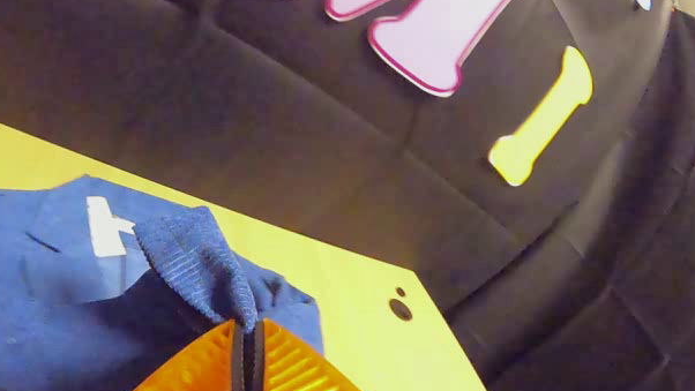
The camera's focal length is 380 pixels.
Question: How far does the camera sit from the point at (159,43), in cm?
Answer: 29.9 centimetres

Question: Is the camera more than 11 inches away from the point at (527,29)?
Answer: yes

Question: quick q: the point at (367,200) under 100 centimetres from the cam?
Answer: yes

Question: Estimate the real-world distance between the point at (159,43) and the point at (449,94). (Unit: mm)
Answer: 347 millimetres

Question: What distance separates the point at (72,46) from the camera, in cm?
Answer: 26.2 centimetres

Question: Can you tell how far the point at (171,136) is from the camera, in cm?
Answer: 37.2 centimetres

